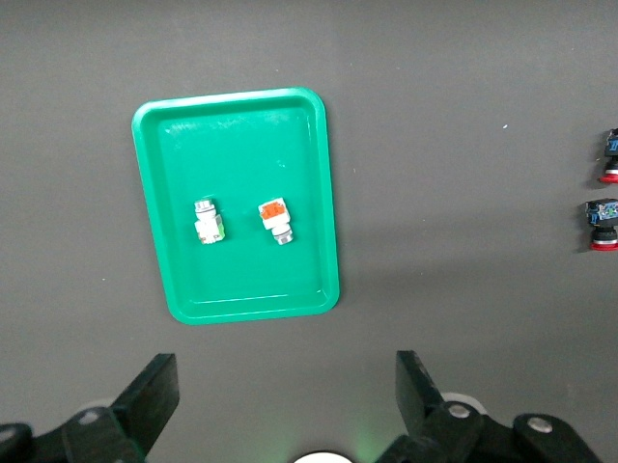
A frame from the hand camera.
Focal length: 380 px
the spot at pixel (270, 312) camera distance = 57.7cm
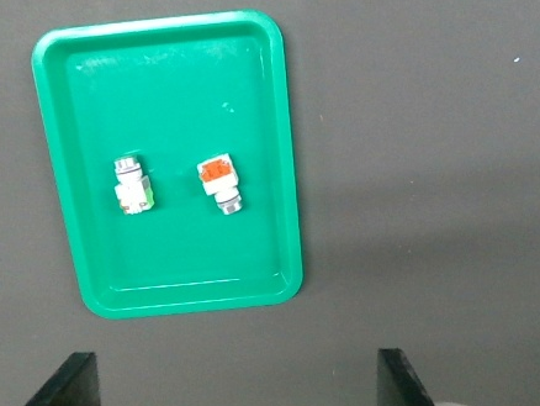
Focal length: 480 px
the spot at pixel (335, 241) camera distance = 58.2cm
